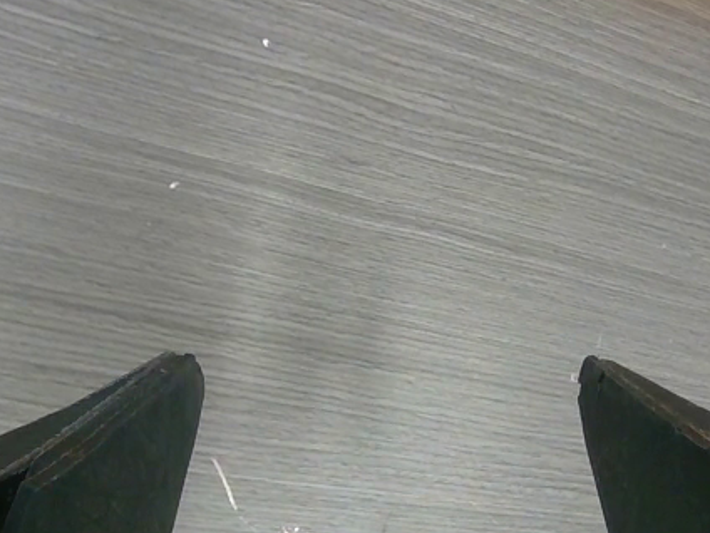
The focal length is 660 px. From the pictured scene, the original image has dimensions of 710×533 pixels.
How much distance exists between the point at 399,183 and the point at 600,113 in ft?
0.369

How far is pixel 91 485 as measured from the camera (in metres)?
0.099

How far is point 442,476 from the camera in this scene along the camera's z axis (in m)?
0.294

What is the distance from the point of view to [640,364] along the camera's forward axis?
32.1 cm

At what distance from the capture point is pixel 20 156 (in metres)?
0.263

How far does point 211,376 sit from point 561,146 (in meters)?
0.195

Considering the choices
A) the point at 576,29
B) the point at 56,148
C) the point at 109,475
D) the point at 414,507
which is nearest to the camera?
the point at 109,475

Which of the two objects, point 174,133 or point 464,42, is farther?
point 464,42

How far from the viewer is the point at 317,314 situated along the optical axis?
286 millimetres

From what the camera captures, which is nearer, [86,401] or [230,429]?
[86,401]

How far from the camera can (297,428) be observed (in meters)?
0.281

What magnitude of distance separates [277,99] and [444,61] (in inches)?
3.16

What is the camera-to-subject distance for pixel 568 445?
310mm

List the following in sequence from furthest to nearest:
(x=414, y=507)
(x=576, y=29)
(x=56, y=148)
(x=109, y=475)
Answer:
(x=576, y=29), (x=414, y=507), (x=56, y=148), (x=109, y=475)

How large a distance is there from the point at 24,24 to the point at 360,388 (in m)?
0.197

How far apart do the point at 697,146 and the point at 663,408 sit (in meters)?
0.278

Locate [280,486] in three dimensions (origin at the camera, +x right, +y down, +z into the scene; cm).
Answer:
(-3.1, 9.4, 27.8)

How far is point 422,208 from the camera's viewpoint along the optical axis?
0.299 m

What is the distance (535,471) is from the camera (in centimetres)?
30.5

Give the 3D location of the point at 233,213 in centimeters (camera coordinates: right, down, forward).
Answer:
(-5.0, -2.2, 28.0)

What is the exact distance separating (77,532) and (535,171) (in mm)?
265

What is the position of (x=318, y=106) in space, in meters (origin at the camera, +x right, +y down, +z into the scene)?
(-0.015, -0.069, 0.291)

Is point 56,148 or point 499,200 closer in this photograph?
point 56,148
